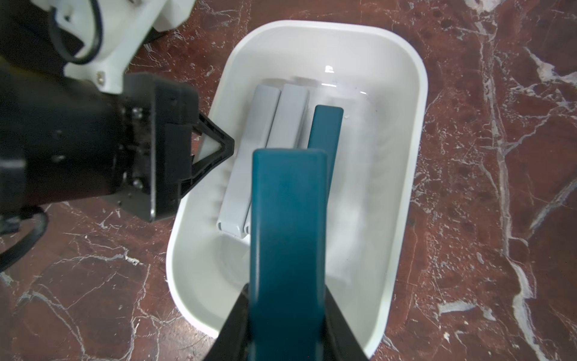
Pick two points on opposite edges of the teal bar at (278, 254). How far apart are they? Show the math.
Physical size ≈ 2.6 cm
Edge pixels: (250, 254), (324, 256)
Apparent size = √((324 - 250)² + (256 - 254)²) = 74 px
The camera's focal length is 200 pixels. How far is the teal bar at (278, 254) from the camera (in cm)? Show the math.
Distance from the camera = focal length · physical size / apparent size = 200 · 2.6 / 74 = 7.0 cm
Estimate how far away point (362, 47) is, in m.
0.179
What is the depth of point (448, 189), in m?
0.208
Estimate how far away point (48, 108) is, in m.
0.080
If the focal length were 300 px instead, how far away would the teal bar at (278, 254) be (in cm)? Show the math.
Distance from the camera = focal length · physical size / apparent size = 300 · 2.6 / 74 = 10.5 cm
